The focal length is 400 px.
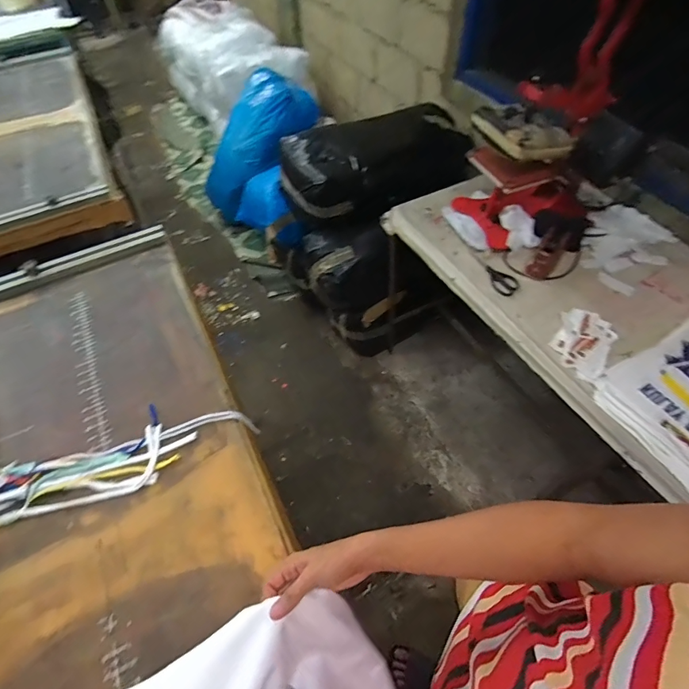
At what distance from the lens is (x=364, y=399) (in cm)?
183.8

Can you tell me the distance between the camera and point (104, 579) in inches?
26.21

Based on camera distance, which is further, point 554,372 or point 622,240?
point 622,240

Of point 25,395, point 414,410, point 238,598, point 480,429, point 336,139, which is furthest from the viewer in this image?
point 336,139

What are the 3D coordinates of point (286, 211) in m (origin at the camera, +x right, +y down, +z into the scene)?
(-0.251, -0.571, 1.758)

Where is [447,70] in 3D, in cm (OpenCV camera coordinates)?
(50.4, -133.6, 199.3)

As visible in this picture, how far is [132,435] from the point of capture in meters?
0.812

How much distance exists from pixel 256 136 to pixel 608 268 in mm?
2138

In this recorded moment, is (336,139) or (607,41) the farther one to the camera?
(336,139)

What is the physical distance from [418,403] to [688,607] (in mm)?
1514

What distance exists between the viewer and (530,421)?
1.446 metres

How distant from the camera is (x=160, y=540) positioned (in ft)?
2.275

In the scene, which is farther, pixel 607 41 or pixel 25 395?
pixel 607 41

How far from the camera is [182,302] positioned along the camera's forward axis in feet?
3.427

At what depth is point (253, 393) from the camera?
186.4 cm

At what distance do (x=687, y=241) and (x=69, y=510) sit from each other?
1531mm

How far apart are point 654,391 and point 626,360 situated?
0.078 metres

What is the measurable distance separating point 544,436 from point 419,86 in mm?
1936

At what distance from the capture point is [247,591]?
0.650 meters

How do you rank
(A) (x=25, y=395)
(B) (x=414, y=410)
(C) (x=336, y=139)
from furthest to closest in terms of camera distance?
1. (C) (x=336, y=139)
2. (B) (x=414, y=410)
3. (A) (x=25, y=395)

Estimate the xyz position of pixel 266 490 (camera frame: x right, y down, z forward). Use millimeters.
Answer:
(-142, 267, 735)

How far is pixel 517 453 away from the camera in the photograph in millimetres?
1491

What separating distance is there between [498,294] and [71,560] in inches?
42.27
